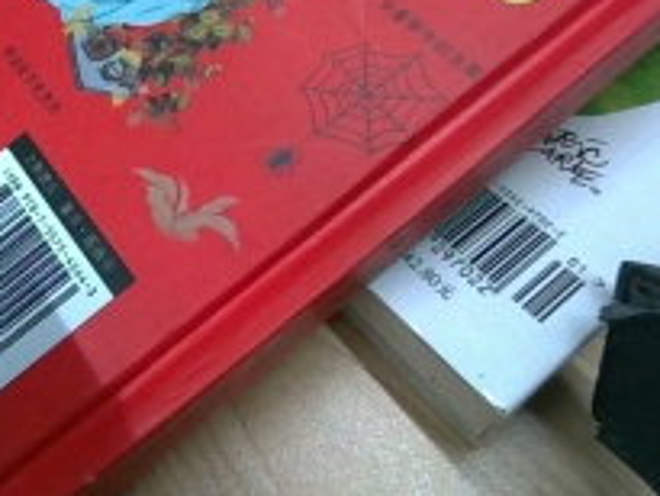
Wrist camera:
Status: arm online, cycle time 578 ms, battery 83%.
What's the camera's distance to point <529, 420>, in millimetres?
=> 116 mm.
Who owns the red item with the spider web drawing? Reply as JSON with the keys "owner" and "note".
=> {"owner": null, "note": "The photo does not show who owns it, so I can't tell."}
What's the range from the camera to the thin white paperback at pixel <645, 146>, in millimetres?
=> 125 mm.
Estimate the distance from the camera to point <494, 85>. Use millimetres.
=> 113 mm.
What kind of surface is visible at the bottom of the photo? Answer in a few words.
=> A light wood-look surface
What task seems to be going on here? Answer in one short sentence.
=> The gripper seems to be handling or sorting books, though the exact task isn't clear.
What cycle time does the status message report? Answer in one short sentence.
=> The reported cycle time is 578 ms.
